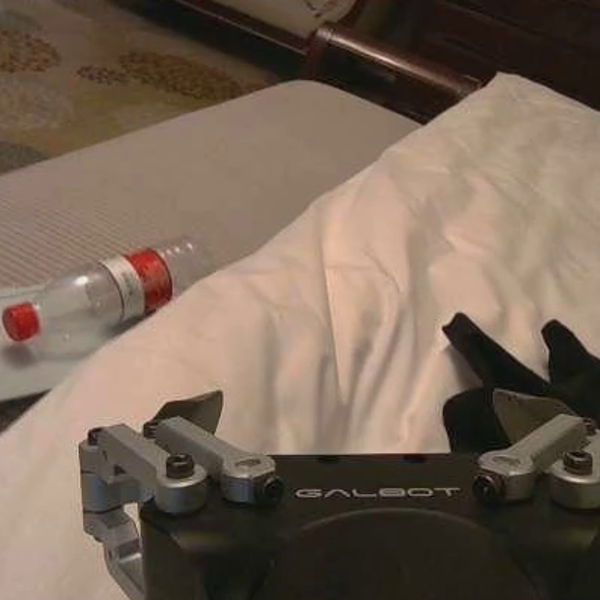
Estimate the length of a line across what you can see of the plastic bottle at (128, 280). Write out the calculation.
True size: about 19.4 cm
Edges: (29, 341), (196, 240)
Size in pixels = sqrt((196 - 29)^2 + (341 - 240)^2) = 195 px
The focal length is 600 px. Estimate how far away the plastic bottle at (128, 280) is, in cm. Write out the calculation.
Depth = focal length * true size / size in pixels = 600 * 19.4 / 195 = 59.7 cm
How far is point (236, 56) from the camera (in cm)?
313.0
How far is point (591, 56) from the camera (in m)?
2.595
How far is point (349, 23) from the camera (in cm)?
270.7
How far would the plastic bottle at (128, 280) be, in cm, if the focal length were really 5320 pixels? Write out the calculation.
Depth = focal length * true size / size in pixels = 5320 * 19.4 / 195 = 529.3 cm
